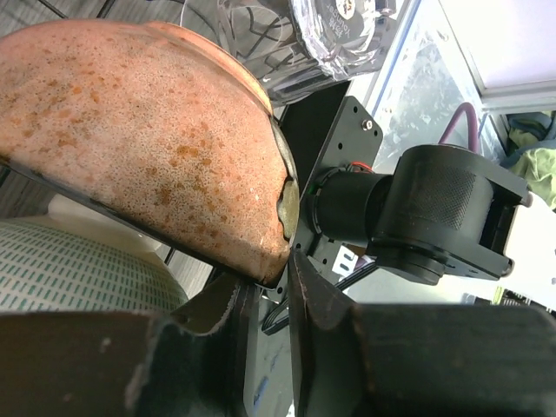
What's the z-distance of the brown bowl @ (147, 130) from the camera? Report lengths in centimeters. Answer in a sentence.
Relative to the camera, the brown bowl @ (147, 130) sits at a depth of 8.5 centimetres.

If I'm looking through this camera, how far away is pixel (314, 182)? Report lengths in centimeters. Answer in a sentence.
From the viewpoint of this photo, pixel (314, 182) is 29.5 centimetres away.

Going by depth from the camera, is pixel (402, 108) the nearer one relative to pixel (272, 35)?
no

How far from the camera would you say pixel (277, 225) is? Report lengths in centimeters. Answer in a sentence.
In camera coordinates, pixel (277, 225) has a depth of 11.0 centimetres.

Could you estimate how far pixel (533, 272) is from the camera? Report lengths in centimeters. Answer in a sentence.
The camera is separated from pixel (533, 272) by 20.7 centimetres.

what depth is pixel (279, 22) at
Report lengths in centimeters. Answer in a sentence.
From where the picture was taken, pixel (279, 22) is about 13.8 centimetres away.

